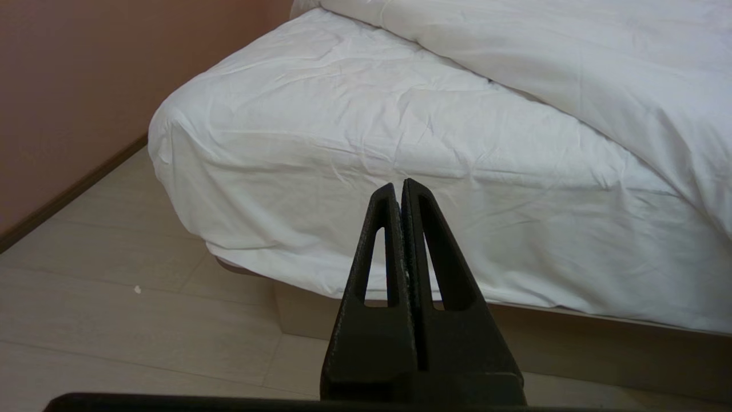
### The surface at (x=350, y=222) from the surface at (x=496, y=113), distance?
Approx. 26.5 cm

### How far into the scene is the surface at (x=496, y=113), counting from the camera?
Approx. 53.2 cm

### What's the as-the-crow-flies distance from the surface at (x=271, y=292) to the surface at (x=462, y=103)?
Approx. 66.9 cm

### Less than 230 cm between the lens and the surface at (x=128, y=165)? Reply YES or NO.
YES

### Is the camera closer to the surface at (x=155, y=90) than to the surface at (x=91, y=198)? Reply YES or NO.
NO

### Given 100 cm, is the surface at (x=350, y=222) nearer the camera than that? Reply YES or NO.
YES

